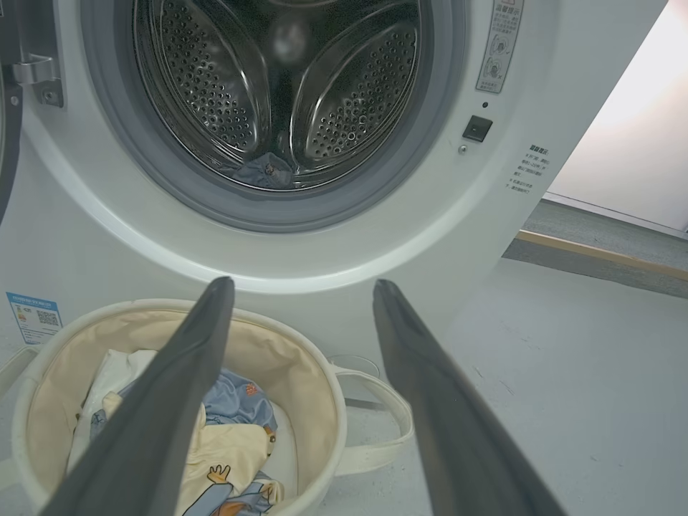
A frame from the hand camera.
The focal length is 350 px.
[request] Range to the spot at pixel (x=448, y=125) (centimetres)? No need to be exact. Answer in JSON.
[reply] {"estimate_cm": 35}
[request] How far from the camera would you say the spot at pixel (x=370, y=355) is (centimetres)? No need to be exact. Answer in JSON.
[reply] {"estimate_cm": 53}
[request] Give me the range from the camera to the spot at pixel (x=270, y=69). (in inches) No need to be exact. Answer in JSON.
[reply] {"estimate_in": 24}
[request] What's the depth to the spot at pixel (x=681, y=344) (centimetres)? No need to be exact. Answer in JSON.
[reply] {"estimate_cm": 114}
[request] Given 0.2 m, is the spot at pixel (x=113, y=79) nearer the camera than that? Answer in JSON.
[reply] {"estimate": false}
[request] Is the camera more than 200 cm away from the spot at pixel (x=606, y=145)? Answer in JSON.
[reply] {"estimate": false}
